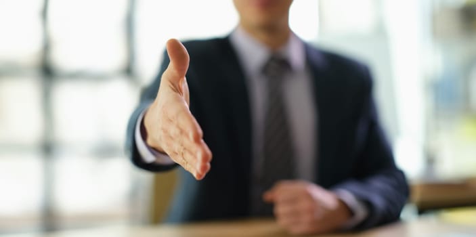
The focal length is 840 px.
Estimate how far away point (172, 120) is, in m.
1.164
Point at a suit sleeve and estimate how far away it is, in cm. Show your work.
Pixel: (376, 169)
Edge pixels: (365, 69), (382, 223)
Size in the image = √((382 − 365)² + (223 − 69)²) = 155 px
Actual size ≈ 36.7 cm
Depth = focal length × actual size / size in the image = 840 × 36.7 / 155 = 198.9 cm
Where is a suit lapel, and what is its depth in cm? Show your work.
Pixel: (237, 117)
Edge pixels: (227, 37), (246, 210)
Size in the image = √((246 − 227)² + (210 − 37)²) = 174 px
Actual size ≈ 33.9 cm
Depth = focal length × actual size / size in the image = 840 × 33.9 / 174 = 163.7 cm
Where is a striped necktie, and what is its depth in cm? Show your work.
Pixel: (275, 133)
Edge pixels: (271, 214), (277, 57)
Size in the image = √((277 − 271)² + (214 − 57)²) = 157 px
Actual size ≈ 35.7 cm
Depth = focal length × actual size / size in the image = 840 × 35.7 / 157 = 191.0 cm
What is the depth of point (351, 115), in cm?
195.3
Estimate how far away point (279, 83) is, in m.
1.839
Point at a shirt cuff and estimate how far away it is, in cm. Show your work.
Pixel: (147, 149)
Edge pixels: (135, 124), (159, 164)
Size in the image = √((159 − 135)² + (164 − 124)²) = 47 px
Actual size ≈ 7.3 cm
Depth = focal length × actual size / size in the image = 840 × 7.3 / 47 = 130.5 cm
